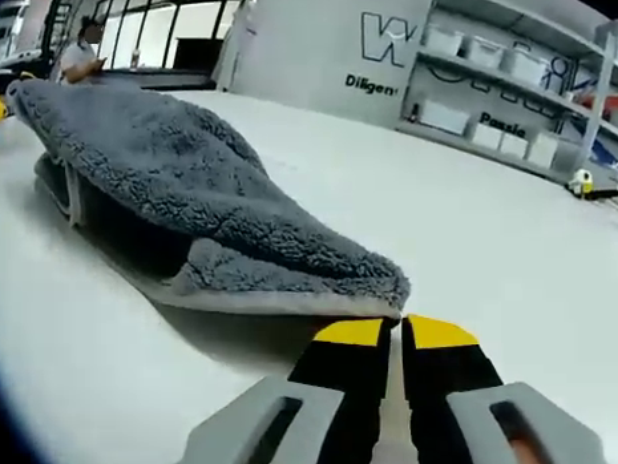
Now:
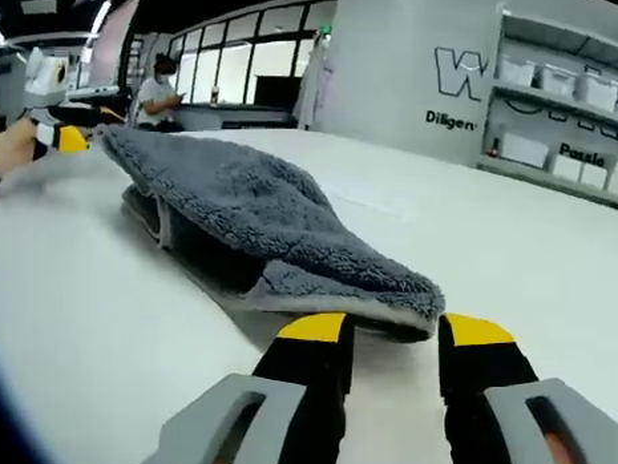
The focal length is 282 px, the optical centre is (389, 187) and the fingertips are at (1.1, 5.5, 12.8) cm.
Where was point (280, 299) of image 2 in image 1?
[214, 296]
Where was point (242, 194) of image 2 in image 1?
[162, 153]
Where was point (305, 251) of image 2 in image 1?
[239, 228]
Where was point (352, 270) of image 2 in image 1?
[299, 253]
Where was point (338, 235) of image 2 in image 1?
[276, 204]
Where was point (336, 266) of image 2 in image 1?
[279, 248]
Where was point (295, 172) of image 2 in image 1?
[223, 123]
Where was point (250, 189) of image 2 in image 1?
[171, 146]
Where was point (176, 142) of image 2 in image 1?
[89, 95]
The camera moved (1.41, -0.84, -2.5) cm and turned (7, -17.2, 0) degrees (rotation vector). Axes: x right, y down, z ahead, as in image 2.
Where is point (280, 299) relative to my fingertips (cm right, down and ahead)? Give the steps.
In image 1: (214, 296)
Lens distortion: too large to triangulate
Depth by eye ≈ 11.6 cm
Right of the camera ≈ -5.0 cm
Down from the camera ≈ 5.2 cm
From the fingertips = (right, down, depth) - fingertips = (-5.0, 5.2, 11.6) - (1.1, 5.5, 12.8) = (-6.1, -0.3, -1.2) cm
Would closing now pinch that exact spot? no
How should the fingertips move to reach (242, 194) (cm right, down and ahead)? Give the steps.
In image 1: (162, 153)
Lens distortion: too large to triangulate
Depth by eye ≈ 17.3 cm
Right of the camera ≈ -10.0 cm
Down from the camera ≈ 0.5 cm
From the fingertips = (right, down, depth) - fingertips = (-10.0, 0.5, 17.3) - (1.1, 5.5, 12.8) = (-11.1, -5.0, 4.5) cm
Would closing now pinch that exact spot? no
